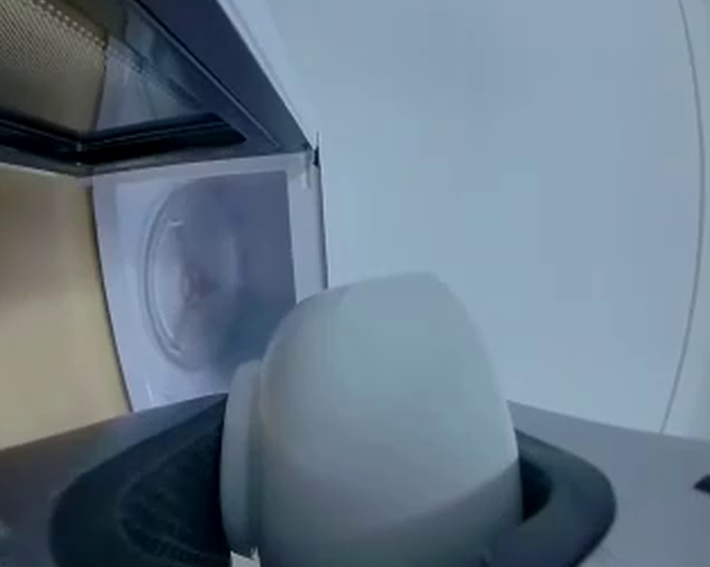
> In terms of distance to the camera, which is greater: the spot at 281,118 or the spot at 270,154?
The spot at 270,154.
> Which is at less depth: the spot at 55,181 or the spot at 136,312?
The spot at 55,181.
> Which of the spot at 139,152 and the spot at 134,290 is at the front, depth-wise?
The spot at 139,152.
